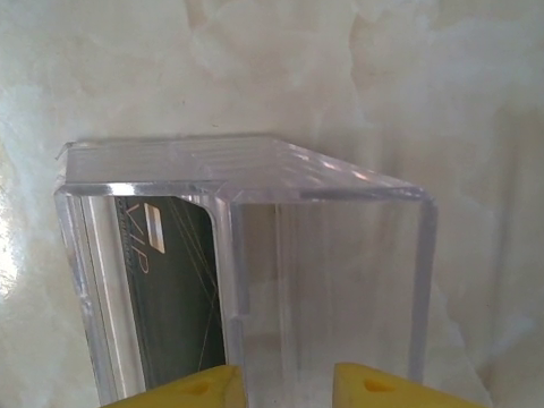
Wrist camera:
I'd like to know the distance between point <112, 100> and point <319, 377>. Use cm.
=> 11
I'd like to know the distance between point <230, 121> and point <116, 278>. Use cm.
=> 6
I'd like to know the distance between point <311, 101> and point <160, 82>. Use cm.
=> 4
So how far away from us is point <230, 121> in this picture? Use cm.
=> 13
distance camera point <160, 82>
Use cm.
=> 12
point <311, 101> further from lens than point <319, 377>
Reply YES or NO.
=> NO.
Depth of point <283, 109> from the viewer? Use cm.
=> 13
